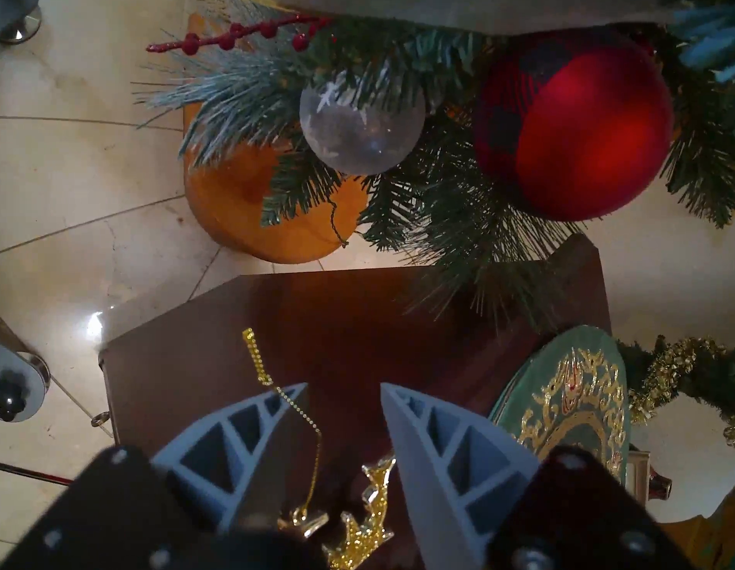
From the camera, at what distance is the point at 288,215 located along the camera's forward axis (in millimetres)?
290

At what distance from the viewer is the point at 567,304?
8.53 inches

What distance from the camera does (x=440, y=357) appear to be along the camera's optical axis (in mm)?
179

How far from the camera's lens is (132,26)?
2.088ft

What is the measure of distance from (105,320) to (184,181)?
30.1 cm

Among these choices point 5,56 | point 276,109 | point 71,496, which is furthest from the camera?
point 5,56

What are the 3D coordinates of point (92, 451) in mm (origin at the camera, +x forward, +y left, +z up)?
(606, 507, -309)

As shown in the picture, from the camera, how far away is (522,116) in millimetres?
127

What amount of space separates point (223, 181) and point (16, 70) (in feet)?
1.49

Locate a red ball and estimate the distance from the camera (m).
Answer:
(574, 132), 0.123 m

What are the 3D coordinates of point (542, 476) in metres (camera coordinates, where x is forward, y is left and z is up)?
(0.068, -0.034, -0.036)

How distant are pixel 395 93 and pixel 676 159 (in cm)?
14.0

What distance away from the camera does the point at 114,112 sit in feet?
2.06

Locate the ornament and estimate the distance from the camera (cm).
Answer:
(358, 541), 10.5 cm

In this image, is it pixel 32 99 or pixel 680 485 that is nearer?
pixel 32 99

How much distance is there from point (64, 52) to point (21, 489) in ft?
2.65

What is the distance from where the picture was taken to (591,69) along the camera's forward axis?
0.12 metres

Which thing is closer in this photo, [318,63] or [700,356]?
[318,63]

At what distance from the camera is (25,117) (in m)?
0.53
